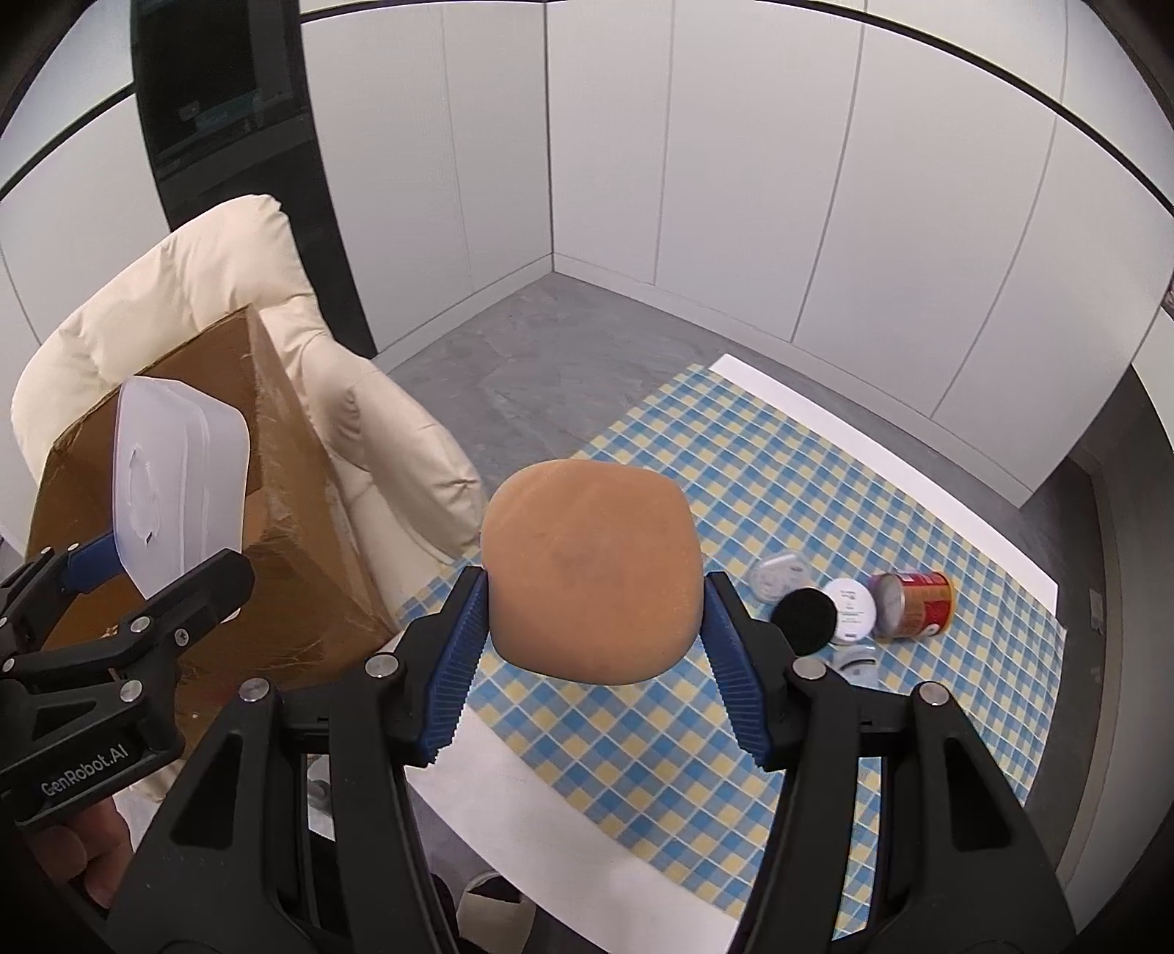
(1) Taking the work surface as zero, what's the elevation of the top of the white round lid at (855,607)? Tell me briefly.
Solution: It reaches 1.7 cm.
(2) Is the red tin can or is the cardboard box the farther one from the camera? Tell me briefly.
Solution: The red tin can is deeper.
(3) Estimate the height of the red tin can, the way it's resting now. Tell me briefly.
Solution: It's 5.3 cm tall.
